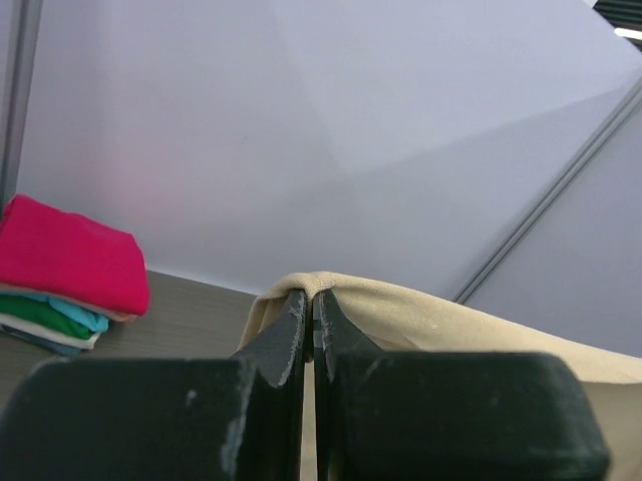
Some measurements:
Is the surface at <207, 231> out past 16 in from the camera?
yes
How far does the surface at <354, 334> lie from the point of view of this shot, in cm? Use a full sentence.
In this image, the depth of the surface at <354, 334> is roughly 9.4 cm.
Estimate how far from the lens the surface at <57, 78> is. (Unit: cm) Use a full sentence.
In camera coordinates, the surface at <57, 78> has a depth of 68.4 cm.
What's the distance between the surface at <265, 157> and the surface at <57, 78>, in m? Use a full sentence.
The surface at <265, 157> and the surface at <57, 78> sit about 0.396 m from each other.
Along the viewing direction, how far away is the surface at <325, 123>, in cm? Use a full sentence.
The distance from the camera to the surface at <325, 123> is 84.0 cm.
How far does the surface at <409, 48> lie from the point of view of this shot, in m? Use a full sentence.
The surface at <409, 48> sits 0.786 m from the camera.
